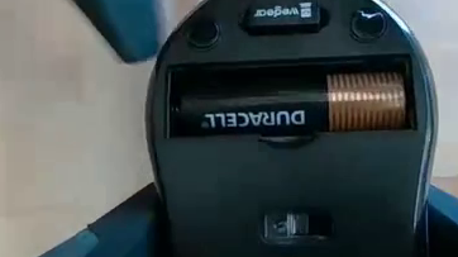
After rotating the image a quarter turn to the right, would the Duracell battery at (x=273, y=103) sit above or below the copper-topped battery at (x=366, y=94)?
Above.

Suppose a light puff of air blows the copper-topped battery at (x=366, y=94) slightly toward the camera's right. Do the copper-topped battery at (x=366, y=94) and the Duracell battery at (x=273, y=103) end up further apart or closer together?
Further apart.

